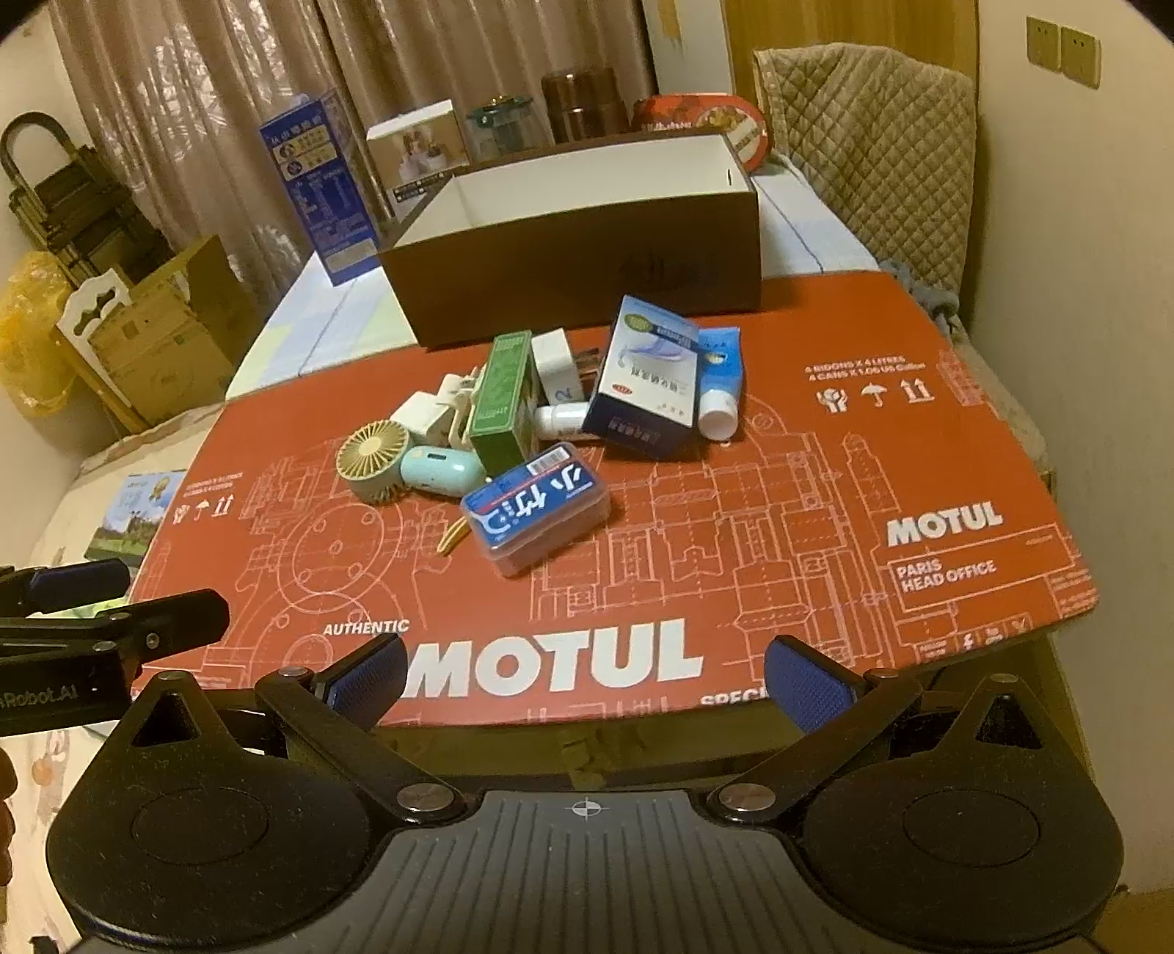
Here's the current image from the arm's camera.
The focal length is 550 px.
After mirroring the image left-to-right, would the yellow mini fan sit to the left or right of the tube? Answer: right
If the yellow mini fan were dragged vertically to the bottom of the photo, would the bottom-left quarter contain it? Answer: yes
